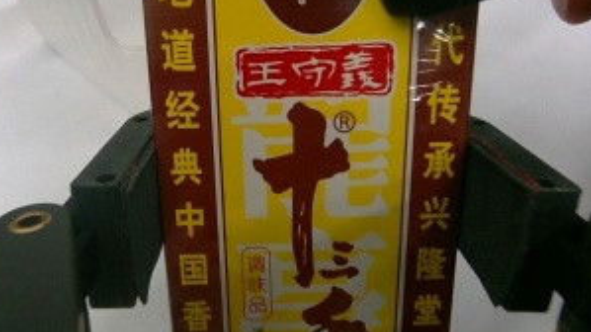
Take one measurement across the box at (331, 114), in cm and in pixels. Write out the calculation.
True span ~ 5.6 cm
Edge pixels: (155, 114), (467, 114)
Span in pixels = 467 - 155 = 312 px
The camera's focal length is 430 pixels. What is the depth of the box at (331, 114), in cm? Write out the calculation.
Distance from the camera = focal length * true span / span in pixels = 430 * 5.6 / 312 = 7.7 cm
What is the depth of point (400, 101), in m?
0.08
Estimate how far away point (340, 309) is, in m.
0.09
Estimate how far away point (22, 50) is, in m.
0.26
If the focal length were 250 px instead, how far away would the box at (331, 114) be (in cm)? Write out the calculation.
Distance from the camera = focal length * true span / span in pixels = 250 * 5.6 / 312 = 4.5 cm
